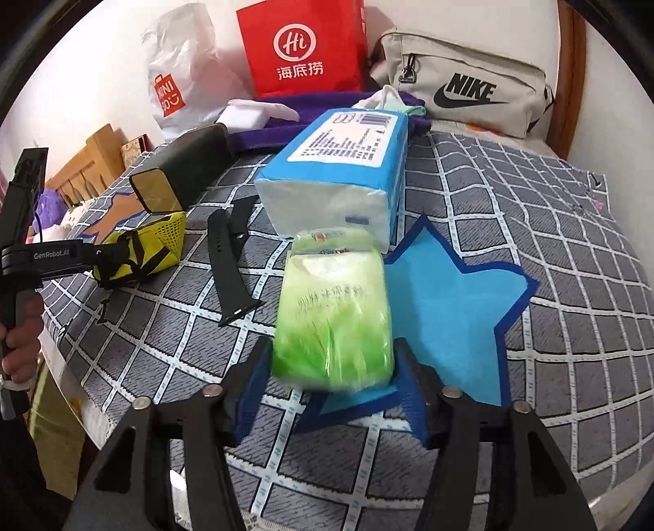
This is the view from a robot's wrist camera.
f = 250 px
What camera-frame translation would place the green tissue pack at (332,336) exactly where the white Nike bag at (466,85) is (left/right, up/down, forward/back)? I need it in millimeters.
230 millimeters to the right / 356 millimeters up / 184 millimeters forward.
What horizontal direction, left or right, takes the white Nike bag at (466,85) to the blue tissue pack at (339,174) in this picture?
Left.
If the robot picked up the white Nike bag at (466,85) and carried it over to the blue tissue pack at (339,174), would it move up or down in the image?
Down.
